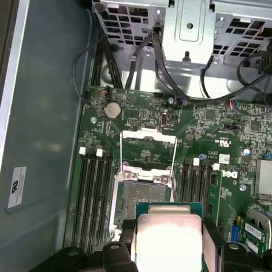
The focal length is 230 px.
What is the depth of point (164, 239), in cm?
14.1
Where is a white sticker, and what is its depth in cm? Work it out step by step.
Position in the image: (17, 188)
Edge pixels: (14, 206), (20, 166)
Size in pixels = √((20 - 14)² + (206 - 166)²) = 40 px
Actual size ≈ 3.0 cm
Depth = focal length · actual size / size in pixels = 230 · 3.0 / 40 = 17.2 cm
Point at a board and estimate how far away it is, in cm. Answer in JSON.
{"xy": [231, 127], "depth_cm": 28.4}
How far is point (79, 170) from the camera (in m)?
0.283
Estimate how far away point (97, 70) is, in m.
0.310
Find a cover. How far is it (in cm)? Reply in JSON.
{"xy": [148, 134], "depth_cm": 28.8}
